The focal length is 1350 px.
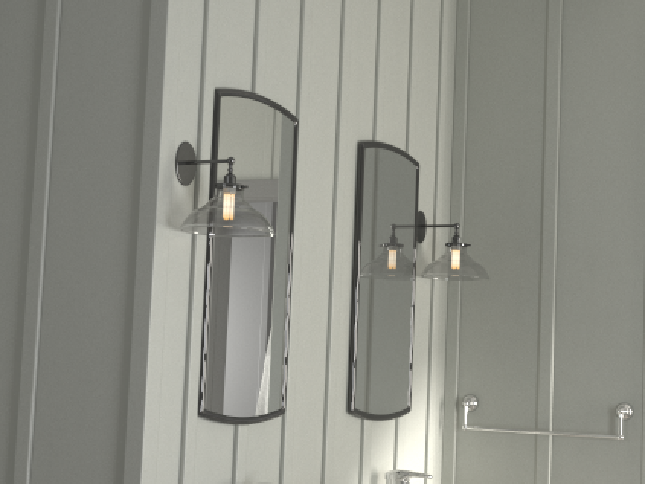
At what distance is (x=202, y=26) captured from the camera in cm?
343

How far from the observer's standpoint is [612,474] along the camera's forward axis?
4.43 meters

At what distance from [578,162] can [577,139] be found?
0.08 metres

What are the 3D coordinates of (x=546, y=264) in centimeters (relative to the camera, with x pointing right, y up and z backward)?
(77, -8, -460)

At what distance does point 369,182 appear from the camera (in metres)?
4.20

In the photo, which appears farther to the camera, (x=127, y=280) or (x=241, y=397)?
(x=241, y=397)

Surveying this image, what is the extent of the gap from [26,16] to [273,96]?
699 millimetres

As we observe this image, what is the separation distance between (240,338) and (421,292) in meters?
1.17

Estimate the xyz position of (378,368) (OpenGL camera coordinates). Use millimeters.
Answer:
(178, -398, -4251)

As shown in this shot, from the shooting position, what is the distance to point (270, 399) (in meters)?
3.67

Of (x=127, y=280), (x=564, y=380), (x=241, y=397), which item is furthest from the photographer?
(x=564, y=380)

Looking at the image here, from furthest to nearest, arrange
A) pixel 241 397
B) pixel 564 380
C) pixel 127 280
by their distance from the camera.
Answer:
1. pixel 564 380
2. pixel 241 397
3. pixel 127 280

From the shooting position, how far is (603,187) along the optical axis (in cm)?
454

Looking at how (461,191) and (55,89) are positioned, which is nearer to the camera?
(55,89)

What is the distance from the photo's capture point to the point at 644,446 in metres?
4.38

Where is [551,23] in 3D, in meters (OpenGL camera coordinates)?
(0.80, 0.76, -4.68)

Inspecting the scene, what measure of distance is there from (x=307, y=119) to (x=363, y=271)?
1.82 ft

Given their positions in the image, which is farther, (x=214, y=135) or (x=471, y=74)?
(x=471, y=74)

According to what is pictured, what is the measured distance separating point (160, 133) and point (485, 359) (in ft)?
6.06

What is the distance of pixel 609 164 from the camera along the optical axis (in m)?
4.54

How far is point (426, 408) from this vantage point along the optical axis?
4600 mm

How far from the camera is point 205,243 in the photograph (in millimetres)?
3409

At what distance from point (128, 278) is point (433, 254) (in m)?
1.63
